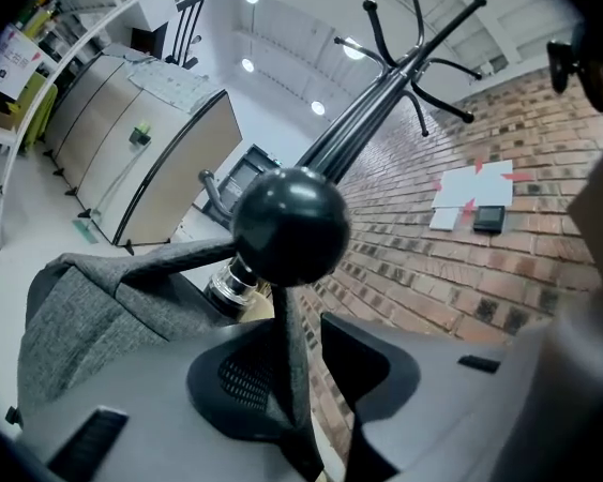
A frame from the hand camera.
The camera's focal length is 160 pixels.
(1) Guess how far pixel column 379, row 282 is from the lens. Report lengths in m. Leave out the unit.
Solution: 0.561
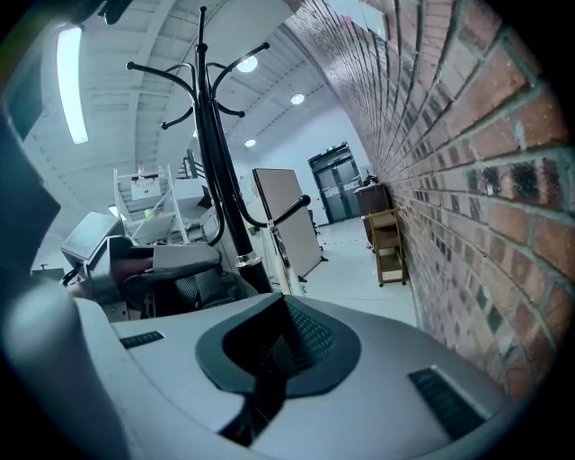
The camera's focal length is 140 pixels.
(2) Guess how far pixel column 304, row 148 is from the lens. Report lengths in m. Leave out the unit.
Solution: 4.997
